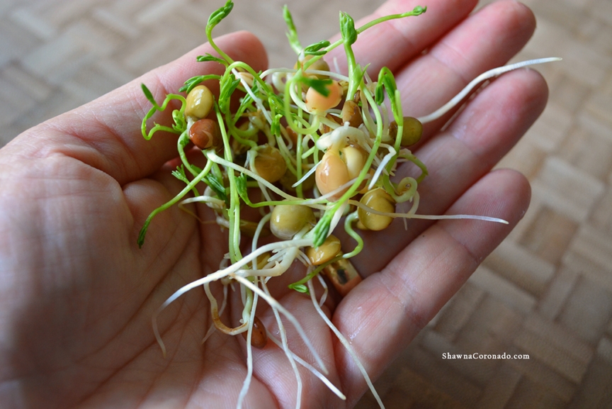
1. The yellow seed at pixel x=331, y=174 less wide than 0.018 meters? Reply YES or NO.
YES
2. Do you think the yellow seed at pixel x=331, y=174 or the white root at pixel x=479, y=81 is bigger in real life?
the white root
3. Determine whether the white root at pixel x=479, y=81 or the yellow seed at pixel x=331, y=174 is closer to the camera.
the yellow seed
